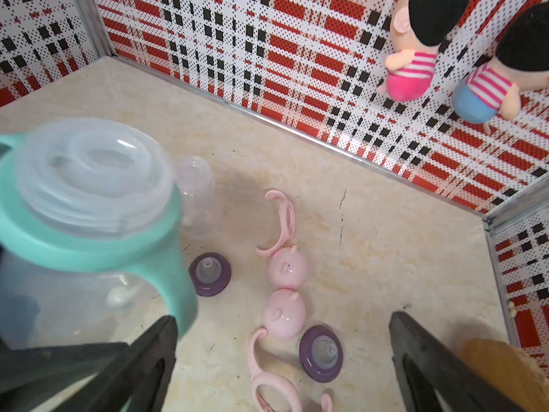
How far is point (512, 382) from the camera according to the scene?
12.08 inches

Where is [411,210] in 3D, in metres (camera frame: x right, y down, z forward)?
(0.348, 0.011, 0.576)

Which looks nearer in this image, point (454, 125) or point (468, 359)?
point (468, 359)

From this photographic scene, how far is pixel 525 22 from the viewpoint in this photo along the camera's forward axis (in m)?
0.327

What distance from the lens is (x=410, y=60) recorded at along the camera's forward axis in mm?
374

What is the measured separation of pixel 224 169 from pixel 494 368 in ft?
1.836

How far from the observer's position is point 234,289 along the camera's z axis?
388 millimetres

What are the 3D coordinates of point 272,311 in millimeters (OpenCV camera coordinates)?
(-2, 146, 348)

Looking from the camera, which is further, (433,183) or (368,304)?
(433,183)

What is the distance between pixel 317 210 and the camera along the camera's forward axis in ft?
1.694

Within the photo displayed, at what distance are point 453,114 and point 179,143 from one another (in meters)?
0.632

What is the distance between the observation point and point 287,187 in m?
0.535

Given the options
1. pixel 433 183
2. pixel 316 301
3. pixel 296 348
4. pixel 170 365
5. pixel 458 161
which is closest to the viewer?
pixel 170 365

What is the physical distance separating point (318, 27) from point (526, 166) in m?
0.561

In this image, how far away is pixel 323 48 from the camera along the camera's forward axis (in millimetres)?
517

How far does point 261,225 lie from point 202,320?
0.186 metres

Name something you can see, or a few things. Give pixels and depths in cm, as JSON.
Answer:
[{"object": "handle", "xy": [177, 285], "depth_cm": 11.1}]

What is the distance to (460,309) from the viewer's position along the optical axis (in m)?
0.454
